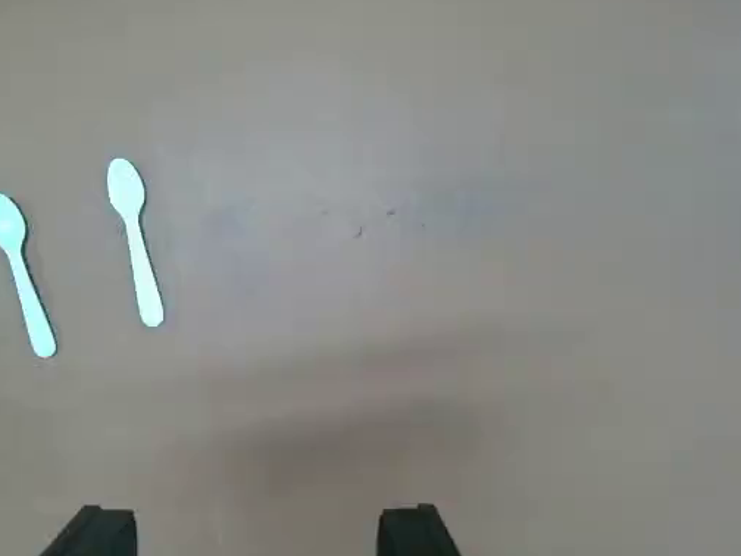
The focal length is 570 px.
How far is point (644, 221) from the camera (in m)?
0.531
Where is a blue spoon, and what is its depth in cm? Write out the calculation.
Location: (134, 241)
Edges: (121, 159), (148, 325)
Size in the image = √((148 − 121)² + (325 − 159)²) = 168 px
Physical size ≈ 15.7 cm
Distance from the camera = focal length × physical size ÷ size in the image = 570 × 15.7 ÷ 168 = 53.3 cm
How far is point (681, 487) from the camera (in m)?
0.563
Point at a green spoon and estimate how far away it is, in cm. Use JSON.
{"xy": [21, 274], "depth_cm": 54.1}
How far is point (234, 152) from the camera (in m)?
0.528
